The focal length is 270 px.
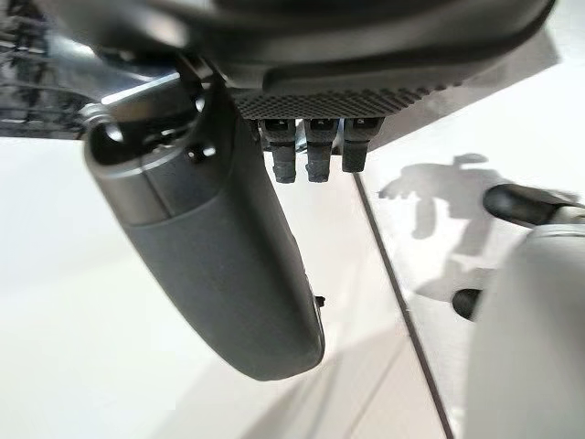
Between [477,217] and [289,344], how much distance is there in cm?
68.0

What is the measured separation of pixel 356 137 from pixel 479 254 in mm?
610

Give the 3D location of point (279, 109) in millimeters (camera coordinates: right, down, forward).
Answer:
(-3, -34, 78)

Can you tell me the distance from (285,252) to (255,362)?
3.5 centimetres

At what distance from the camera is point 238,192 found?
0.169 ft

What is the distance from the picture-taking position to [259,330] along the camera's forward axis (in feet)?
0.227

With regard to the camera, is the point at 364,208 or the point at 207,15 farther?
the point at 364,208

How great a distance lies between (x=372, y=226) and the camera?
0.716 metres

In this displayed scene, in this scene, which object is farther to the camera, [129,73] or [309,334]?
[309,334]

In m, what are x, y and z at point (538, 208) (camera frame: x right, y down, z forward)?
(0.445, -0.039, 0.491)

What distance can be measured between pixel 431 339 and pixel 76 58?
0.792 metres

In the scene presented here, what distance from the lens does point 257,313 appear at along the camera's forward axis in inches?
2.60

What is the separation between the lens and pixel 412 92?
6.5 centimetres

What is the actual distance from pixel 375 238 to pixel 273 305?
66.3 centimetres

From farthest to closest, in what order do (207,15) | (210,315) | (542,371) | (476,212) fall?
(476,212) → (542,371) → (210,315) → (207,15)

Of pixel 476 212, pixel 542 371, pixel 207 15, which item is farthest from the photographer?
pixel 476 212

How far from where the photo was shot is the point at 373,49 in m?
0.047

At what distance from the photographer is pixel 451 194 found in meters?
0.639

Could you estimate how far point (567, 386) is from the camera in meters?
0.140

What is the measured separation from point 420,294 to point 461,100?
459 mm

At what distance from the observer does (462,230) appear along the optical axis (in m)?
0.631

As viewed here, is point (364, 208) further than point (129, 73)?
Yes

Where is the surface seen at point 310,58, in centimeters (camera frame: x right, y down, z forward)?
(0.4, -3.0, 4.9)
